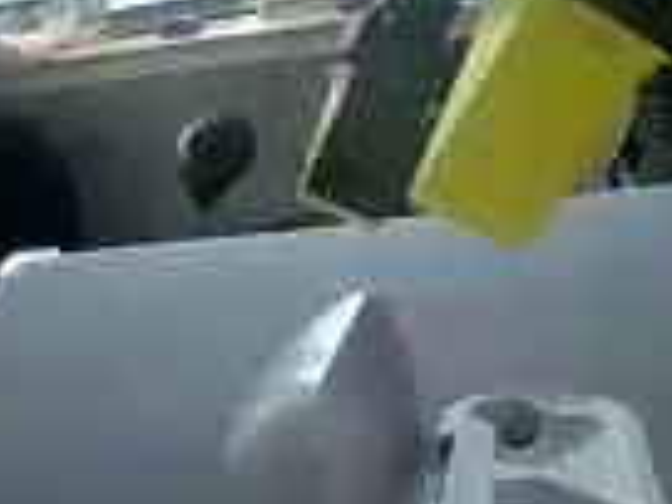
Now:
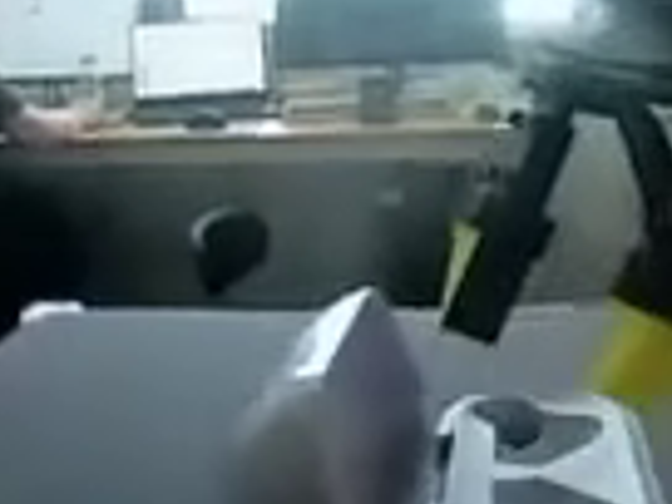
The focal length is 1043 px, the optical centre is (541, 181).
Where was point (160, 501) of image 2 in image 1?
[151, 469]
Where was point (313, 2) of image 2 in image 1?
out of view
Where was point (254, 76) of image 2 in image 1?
out of view
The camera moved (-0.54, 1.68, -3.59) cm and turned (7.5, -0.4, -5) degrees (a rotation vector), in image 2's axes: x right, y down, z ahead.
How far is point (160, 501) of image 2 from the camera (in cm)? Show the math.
Same point in image 1: (151, 469)
Lens distortion: too large to triangulate
Depth ≈ 40.1 cm
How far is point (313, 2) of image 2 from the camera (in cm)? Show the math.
Same point in image 1: out of view, so can't triangulate
Depth ≈ 230.1 cm
